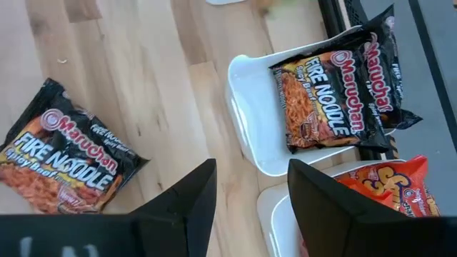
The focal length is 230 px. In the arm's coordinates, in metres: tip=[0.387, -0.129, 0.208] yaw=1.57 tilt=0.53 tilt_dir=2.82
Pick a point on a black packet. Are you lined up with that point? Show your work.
Black packet: pixel (335, 93)
Going straight down, the gripper lands at: (212, 165)
Gap right in the picture ≈ 0.137 m
Gap up in the picture ≈ 0.084 m
Picture right, in the arm's axes = (cos(yaw), sin(yaw)) = (cos(1.57), sin(1.57)) = (0.001, 1.000)
Picture up, in the arm's axes = (-sin(yaw), cos(yaw)) = (-1.000, 0.001)
Move = gap right · picture right + gap up · picture up = 0.137 · (0.001, 1.000) + 0.084 · (-1.000, 0.001) = (-0.084, 0.137) m
Goal = tip + move = (0.387, -0.129) + (-0.084, 0.137) = (0.303, 0.008) m
Length of the move = √((-0.084)² + 0.137²) = 0.161 m
Lined up (within 0.02 m)? 0.161 ≥ 0.02, so no
